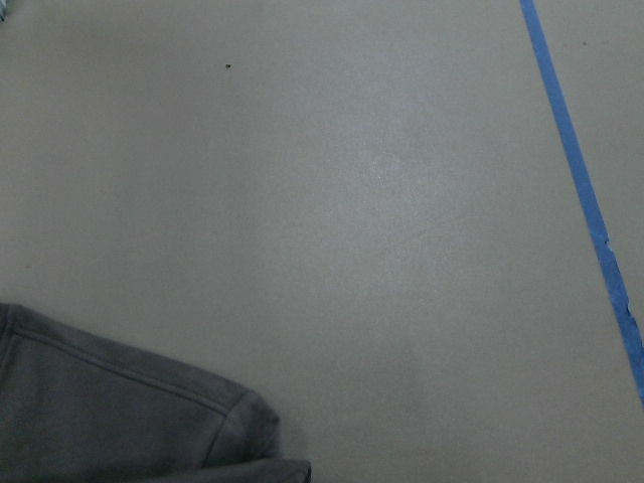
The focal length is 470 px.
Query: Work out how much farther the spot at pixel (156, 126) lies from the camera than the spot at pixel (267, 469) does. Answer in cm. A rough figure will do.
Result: 8 centimetres
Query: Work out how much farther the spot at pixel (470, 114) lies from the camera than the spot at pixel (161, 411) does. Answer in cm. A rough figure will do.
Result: 7 centimetres
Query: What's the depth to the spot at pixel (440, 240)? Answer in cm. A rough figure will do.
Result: 27 centimetres
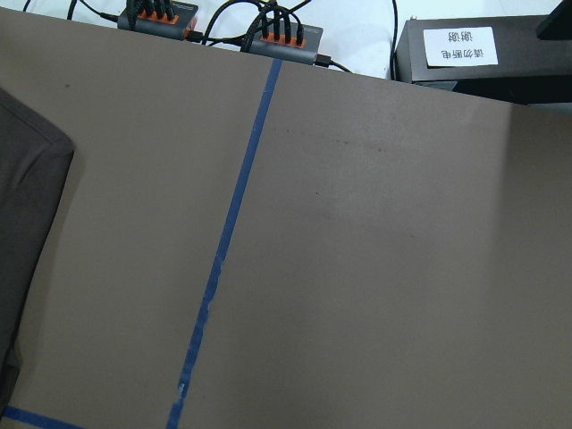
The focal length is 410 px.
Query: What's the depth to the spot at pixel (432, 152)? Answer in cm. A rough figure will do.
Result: 41 centimetres
